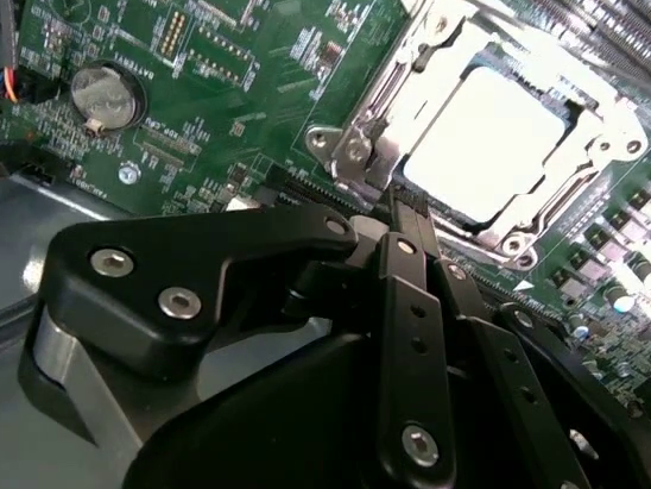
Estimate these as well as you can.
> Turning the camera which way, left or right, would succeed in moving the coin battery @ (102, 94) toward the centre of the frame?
Left
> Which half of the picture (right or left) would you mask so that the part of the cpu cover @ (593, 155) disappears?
Right
